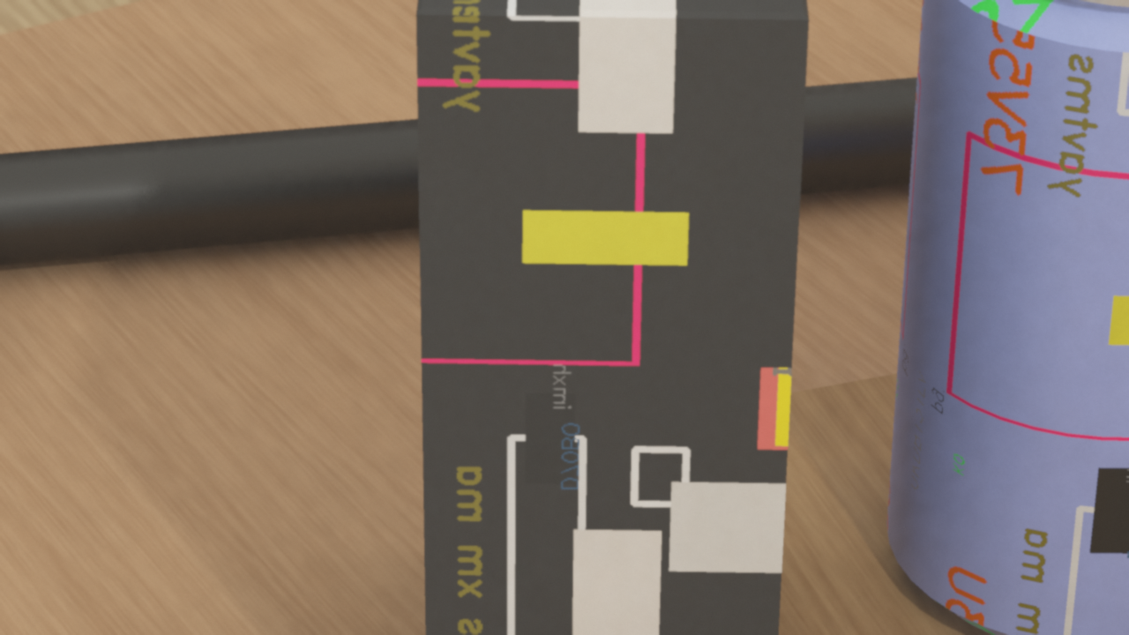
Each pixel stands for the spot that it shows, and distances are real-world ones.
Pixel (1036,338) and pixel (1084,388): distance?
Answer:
0.013m.
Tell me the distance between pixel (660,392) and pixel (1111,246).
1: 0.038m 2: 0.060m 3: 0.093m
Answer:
3
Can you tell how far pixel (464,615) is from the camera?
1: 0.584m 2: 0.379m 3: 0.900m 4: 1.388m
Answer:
1
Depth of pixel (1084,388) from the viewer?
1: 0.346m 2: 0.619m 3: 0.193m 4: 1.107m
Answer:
2
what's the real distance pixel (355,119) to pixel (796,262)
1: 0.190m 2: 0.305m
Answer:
2
